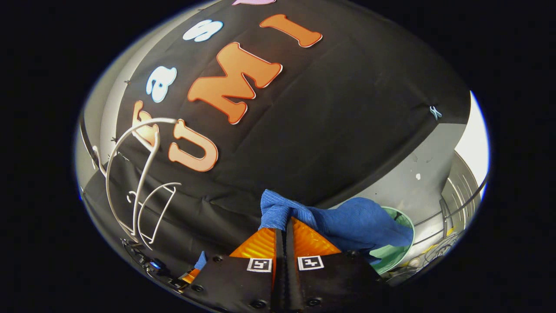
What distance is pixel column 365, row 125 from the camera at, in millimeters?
I'd estimate 665 millimeters.

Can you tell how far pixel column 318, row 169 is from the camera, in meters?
Close to 0.815 meters.

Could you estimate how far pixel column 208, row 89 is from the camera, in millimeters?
It's 492 millimeters away.

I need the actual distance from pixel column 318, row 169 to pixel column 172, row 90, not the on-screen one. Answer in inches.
Best guess: 38.6 inches.

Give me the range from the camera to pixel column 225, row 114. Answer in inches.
Roughly 22.5 inches.

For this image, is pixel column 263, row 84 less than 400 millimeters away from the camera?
no

